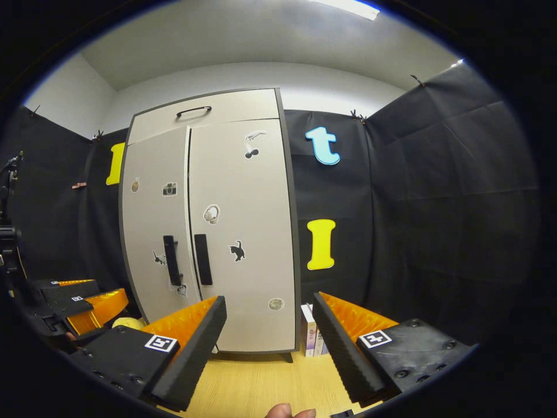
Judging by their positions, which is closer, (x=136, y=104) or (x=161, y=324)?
(x=161, y=324)

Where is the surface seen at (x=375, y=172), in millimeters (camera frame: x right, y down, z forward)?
(628, -271, 1071)

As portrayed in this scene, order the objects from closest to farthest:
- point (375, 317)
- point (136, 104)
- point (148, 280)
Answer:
1. point (375, 317)
2. point (148, 280)
3. point (136, 104)

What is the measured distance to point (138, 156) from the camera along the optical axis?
1.361ft

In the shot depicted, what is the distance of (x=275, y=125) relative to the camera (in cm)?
47.5

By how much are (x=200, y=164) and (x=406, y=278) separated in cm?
105.5

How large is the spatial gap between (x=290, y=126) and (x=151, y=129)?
851 mm

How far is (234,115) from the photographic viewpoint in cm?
46.9

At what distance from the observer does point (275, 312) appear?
0.437 m

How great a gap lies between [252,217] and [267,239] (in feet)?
0.230

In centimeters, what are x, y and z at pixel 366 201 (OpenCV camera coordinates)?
(55.9, -5.8, 108.0)

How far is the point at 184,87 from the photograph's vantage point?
1028mm

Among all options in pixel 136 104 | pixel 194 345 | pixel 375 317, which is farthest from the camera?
pixel 136 104

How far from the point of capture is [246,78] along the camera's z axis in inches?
43.83

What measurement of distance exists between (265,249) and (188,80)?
160.0 cm

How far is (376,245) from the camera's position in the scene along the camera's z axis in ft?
3.335

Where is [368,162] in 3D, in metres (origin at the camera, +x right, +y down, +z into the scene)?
(0.611, -0.356, 1.116)

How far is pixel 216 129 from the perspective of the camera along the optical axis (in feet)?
1.489

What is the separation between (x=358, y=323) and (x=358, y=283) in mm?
1151

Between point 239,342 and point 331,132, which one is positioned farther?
point 331,132

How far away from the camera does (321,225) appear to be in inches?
40.56

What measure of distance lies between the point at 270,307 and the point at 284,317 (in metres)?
0.060
